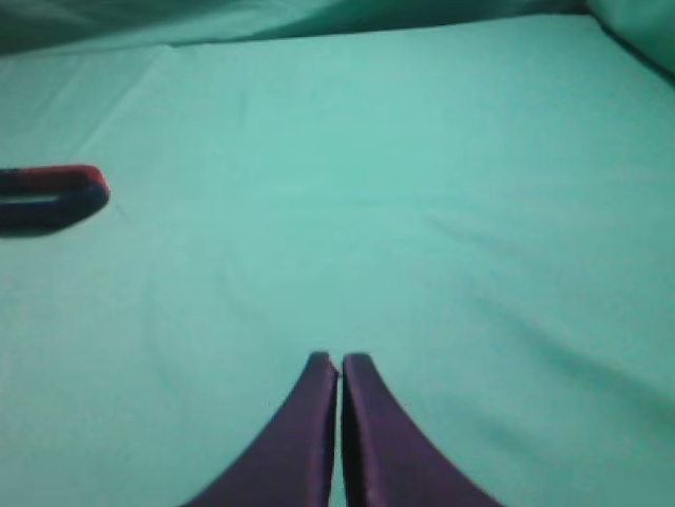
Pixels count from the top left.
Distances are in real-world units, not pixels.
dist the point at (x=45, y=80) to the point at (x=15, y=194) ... 22.1 cm
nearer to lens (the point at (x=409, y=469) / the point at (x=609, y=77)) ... the point at (x=409, y=469)
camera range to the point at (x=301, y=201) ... 37.3 cm
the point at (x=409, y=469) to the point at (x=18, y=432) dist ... 25.8 cm
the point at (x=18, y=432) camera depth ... 25.6 cm
